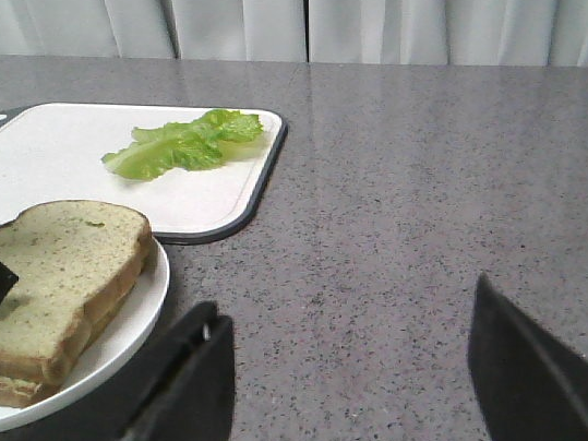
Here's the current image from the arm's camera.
Input: To get the lettuce more centred, should the arm rotate the camera a bit right?
Output: No
Input: Would panning the wrist camera slightly right bring the lettuce nearer the image centre?
Output: No
